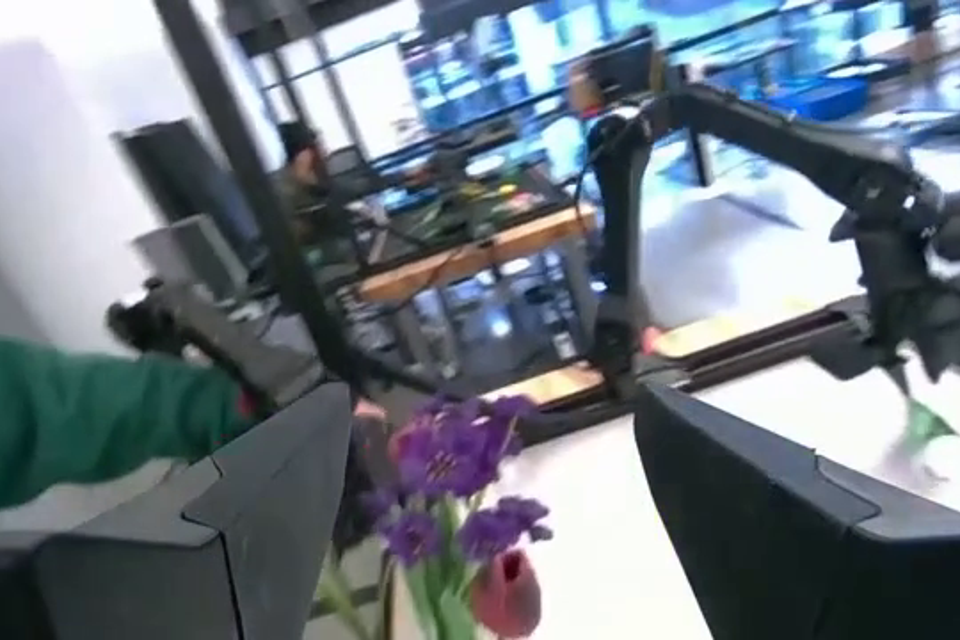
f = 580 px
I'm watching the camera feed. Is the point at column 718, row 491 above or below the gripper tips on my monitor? below
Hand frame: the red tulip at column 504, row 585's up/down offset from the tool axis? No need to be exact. down by 0.15m
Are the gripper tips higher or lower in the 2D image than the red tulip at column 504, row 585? higher
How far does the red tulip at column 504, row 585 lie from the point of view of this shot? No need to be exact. 0.27m
